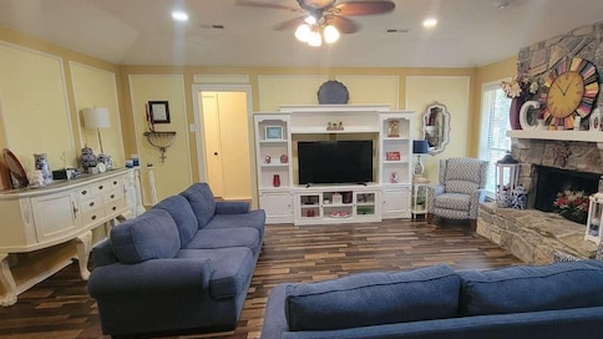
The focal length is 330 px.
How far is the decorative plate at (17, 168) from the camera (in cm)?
316.2
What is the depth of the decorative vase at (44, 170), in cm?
345.1
